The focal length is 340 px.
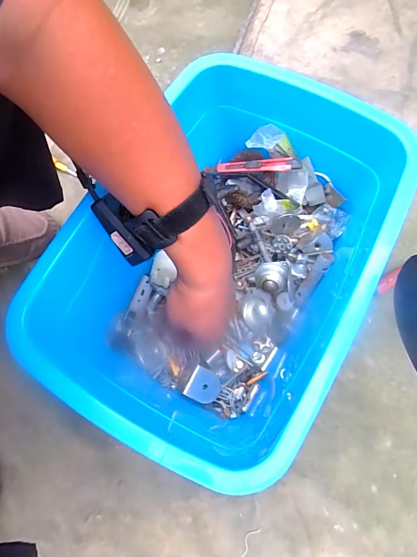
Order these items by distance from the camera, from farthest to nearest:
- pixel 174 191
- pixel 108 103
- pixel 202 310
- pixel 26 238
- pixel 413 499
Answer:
1. pixel 26 238
2. pixel 413 499
3. pixel 202 310
4. pixel 174 191
5. pixel 108 103

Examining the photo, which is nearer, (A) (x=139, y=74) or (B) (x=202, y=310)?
(A) (x=139, y=74)

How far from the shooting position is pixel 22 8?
164 millimetres

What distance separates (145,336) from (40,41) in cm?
35.8

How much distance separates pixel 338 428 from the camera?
1.489 ft

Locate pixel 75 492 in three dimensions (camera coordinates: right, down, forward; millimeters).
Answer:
(-174, 281, 454)

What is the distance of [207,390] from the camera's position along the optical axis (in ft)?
1.483

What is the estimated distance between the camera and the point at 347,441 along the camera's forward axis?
446mm

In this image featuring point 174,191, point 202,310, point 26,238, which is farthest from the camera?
point 26,238

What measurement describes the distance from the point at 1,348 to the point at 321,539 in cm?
51.2

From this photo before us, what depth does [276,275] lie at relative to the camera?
1.492 ft

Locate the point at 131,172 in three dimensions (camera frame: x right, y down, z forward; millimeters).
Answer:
(-54, -75, 237)

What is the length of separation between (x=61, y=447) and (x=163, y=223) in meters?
0.397

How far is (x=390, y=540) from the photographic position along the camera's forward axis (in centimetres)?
41.4

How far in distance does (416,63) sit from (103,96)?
680 millimetres

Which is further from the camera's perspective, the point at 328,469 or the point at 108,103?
the point at 328,469

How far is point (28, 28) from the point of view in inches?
6.79

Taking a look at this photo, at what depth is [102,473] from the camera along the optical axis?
46.8 centimetres

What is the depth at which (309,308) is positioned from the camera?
47.4 centimetres

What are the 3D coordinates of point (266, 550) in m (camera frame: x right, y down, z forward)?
(0.071, 0.328, 0.410)

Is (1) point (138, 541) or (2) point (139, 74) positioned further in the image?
(1) point (138, 541)

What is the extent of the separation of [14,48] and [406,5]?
805mm

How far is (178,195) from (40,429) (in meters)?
0.431
